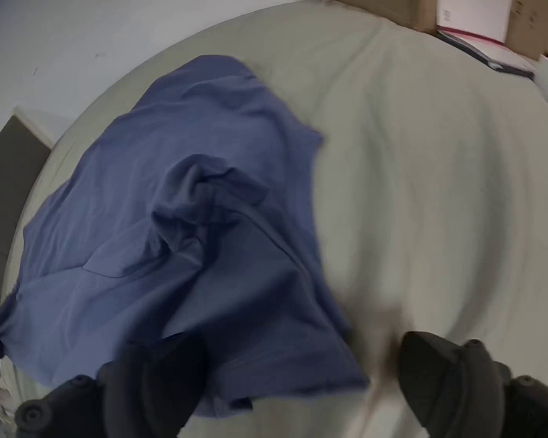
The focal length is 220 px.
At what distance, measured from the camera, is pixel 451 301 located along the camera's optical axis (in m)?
0.081

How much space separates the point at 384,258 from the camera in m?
0.104

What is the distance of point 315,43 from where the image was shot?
9.95 inches

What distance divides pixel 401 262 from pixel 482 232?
0.058 m

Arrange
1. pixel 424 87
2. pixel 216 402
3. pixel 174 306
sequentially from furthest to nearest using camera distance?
pixel 424 87, pixel 174 306, pixel 216 402

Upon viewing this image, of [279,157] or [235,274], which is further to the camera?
[279,157]

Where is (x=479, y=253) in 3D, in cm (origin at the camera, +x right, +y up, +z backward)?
(11.3, -1.7, -8.6)

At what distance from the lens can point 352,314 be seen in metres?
0.098

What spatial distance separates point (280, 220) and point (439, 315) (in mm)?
106

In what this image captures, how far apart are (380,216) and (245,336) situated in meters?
0.100

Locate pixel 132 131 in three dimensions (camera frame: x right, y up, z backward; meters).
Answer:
(-0.177, 0.111, -0.231)

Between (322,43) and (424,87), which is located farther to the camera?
(322,43)

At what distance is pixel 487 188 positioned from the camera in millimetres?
100

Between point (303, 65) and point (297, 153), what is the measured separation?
0.147m

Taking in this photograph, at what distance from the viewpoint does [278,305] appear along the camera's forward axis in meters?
0.112

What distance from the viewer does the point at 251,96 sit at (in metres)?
0.196

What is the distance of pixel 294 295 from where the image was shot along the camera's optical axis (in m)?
0.111

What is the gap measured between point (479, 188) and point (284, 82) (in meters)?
0.202

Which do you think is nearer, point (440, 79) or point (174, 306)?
point (174, 306)

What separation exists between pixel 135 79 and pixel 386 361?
0.781 m

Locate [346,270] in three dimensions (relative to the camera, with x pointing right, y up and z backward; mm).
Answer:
(37, -27, -108)

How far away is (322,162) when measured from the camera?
14.3 centimetres

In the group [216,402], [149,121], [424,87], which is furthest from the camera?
[149,121]
